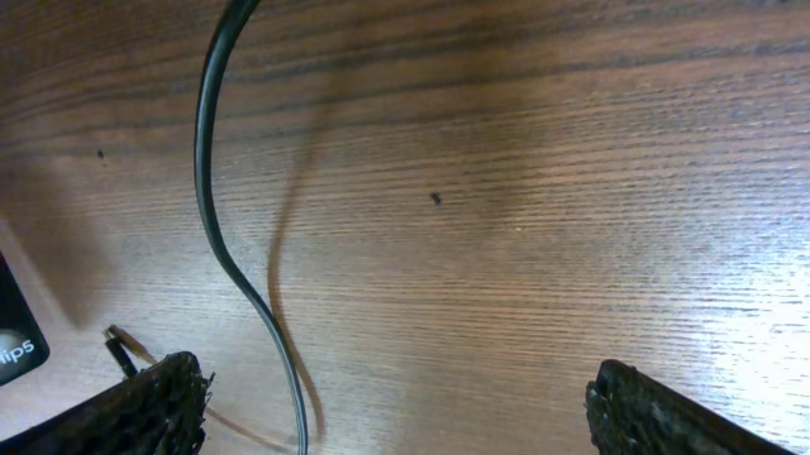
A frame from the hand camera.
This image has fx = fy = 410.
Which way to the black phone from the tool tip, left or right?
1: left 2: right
1
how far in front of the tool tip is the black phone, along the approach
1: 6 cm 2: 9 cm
2
